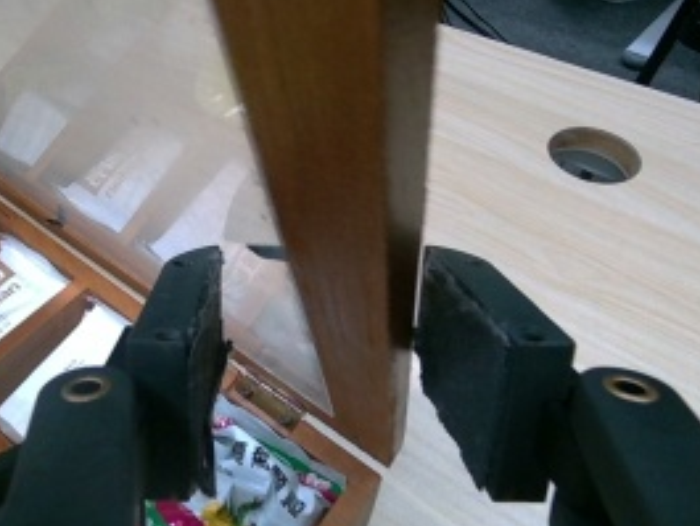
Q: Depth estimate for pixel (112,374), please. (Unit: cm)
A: ~6.7 cm.
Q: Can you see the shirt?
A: No.
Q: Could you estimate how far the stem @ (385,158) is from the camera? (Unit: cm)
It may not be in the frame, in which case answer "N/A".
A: N/A
